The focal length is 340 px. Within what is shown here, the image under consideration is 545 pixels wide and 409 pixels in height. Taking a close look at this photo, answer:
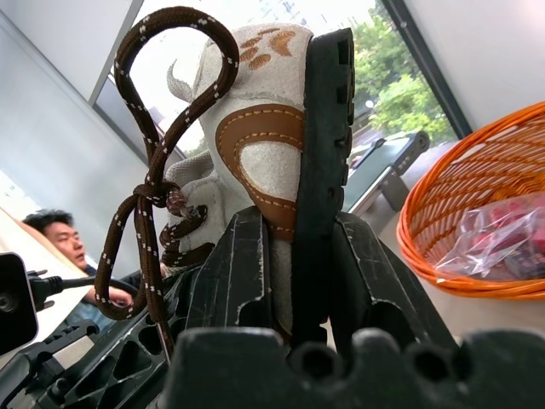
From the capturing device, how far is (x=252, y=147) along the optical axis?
8.7 cm

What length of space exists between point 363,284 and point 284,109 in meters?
0.05

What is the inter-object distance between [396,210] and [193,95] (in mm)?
528

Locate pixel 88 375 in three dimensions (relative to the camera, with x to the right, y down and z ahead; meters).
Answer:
(-0.059, 0.056, 0.108)

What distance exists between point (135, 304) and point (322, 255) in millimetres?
67

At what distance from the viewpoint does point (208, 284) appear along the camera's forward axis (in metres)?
0.07

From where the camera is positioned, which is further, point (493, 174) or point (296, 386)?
point (493, 174)

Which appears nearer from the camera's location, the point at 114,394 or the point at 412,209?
the point at 114,394

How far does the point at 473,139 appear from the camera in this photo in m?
0.43

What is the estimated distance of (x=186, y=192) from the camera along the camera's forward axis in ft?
0.35

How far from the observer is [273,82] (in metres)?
0.09

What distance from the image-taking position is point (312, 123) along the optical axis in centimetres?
8.5

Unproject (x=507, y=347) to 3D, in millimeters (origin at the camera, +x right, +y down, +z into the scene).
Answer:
(40, 24, 56)

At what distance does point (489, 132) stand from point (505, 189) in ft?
0.25

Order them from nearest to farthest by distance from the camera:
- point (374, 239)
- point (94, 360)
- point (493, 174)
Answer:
point (374, 239), point (94, 360), point (493, 174)

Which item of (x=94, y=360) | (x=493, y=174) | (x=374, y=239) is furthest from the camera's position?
(x=493, y=174)

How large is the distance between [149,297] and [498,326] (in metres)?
0.34

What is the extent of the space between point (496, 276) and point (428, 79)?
765mm

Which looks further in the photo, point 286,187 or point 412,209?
point 412,209

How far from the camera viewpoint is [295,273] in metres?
0.09

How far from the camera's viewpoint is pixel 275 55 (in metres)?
0.09

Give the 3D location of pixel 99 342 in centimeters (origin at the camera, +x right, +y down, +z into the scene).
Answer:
(-6.1, 5.0, 11.9)

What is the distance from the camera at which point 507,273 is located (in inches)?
11.18
